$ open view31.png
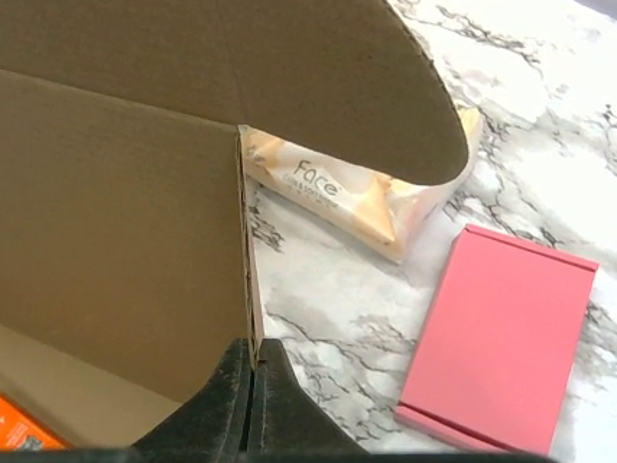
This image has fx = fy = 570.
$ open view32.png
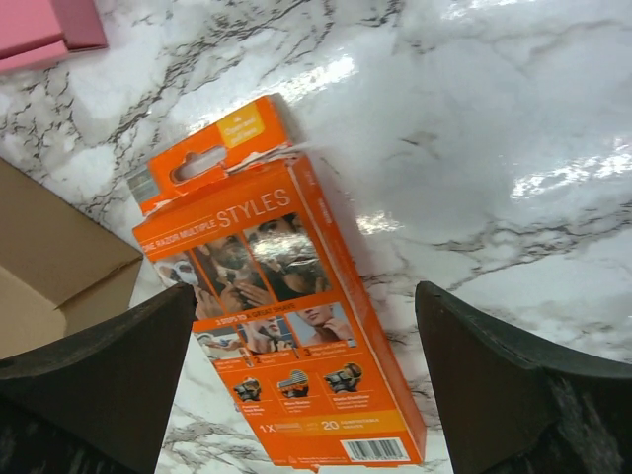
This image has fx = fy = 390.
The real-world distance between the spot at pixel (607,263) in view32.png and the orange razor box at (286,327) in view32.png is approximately 0.14 m.
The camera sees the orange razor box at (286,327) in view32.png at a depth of 0.19 m.
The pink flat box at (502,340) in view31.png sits 0.32 m from the camera.
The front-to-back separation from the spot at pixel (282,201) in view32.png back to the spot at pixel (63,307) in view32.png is 0.03 m.
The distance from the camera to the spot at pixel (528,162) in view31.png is 0.41 m.
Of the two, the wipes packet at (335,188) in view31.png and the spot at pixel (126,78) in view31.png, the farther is the wipes packet at (335,188) in view31.png.
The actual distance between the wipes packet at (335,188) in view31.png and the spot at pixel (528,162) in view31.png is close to 0.15 m.
